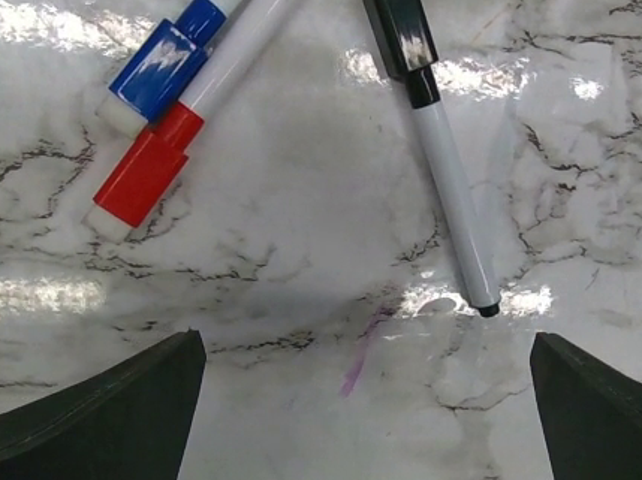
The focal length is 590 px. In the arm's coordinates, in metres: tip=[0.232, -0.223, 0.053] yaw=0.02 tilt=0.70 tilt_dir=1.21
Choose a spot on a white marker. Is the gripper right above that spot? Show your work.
White marker: pixel (392, 0)
Going straight down, the gripper lands at: (335, 308)
Offset right in the picture ≈ 0.016 m
Offset up in the picture ≈ 0.089 m
Picture right, in the arm's axes = (cos(yaw), sin(yaw)) = (cos(0.02), sin(0.02)) = (1.000, 0.020)
Picture up, in the arm's axes = (-sin(yaw), cos(yaw)) = (-0.020, 1.000)
Move = offset right * picture right + offset up * picture up = 0.016 * (1.000, 0.020) + 0.089 * (-0.020, 1.000) = (0.014, 0.089) m
New position = tip + move = (0.232, -0.223) + (0.014, 0.089) = (0.246, -0.134) m
Length of the move = sqrt(0.014^2 + 0.089^2) = 0.090 m
Lined up (within 0.02 m)? 0.090 >= 0.02, so no
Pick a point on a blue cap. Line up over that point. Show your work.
Blue cap: pixel (156, 75)
Going straight down, the gripper lands at: (335, 308)
Offset right in the picture ≈ -0.046 m
Offset up in the picture ≈ 0.069 m
Picture right, in the arm's axes = (cos(yaw), sin(yaw)) = (cos(0.02), sin(0.02)) = (1.000, 0.020)
Picture up, in the arm's axes = (-sin(yaw), cos(yaw)) = (-0.020, 1.000)
Move = offset right * picture right + offset up * picture up = -0.046 * (1.000, 0.020) + 0.069 * (-0.020, 1.000) = (-0.047, 0.068) m
New position = tip + move = (0.232, -0.223) + (-0.047, 0.068) = (0.185, -0.155) m
Length of the move = sqrt((-0.047)^2 + 0.068^2) = 0.083 m
Lined up already (within 0.02 m)? 0.083 >= 0.02, so no
